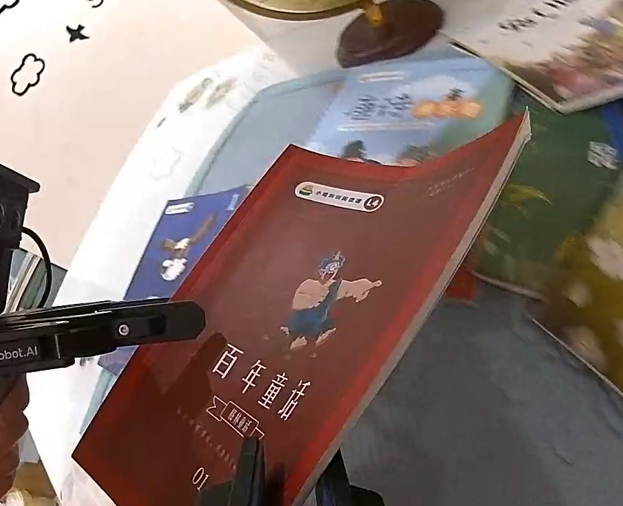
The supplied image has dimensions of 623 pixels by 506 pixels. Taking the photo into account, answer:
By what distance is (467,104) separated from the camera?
28.1 centimetres

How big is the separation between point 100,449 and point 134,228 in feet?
1.58

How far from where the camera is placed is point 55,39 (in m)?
1.32

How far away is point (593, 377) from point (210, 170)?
0.46 metres

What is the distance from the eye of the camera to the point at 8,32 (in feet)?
3.86

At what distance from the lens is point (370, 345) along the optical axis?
12.3 centimetres

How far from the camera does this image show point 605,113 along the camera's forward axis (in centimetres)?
20.2

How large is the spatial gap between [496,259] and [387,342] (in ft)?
0.41

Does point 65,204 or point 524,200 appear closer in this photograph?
point 524,200

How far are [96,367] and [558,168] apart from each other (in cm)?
53.5

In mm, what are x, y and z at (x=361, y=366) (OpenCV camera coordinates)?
(15, 33, 119)

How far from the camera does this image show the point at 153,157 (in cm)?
71.8

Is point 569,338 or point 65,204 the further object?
point 65,204

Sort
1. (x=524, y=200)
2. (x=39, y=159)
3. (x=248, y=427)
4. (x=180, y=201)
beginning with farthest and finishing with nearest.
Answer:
(x=39, y=159) → (x=180, y=201) → (x=524, y=200) → (x=248, y=427)

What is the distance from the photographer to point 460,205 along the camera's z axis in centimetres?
13.3

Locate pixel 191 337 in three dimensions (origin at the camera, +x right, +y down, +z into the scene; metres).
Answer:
(-0.052, 0.036, 0.177)

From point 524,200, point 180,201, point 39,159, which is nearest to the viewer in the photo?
point 524,200

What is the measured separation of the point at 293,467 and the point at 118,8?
1952 mm

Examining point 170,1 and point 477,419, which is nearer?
point 477,419

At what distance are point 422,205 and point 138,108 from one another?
5.671 ft

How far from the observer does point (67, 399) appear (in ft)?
1.66

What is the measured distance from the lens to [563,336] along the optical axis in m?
0.17

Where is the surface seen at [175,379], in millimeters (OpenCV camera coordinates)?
(-58, 53, 168)
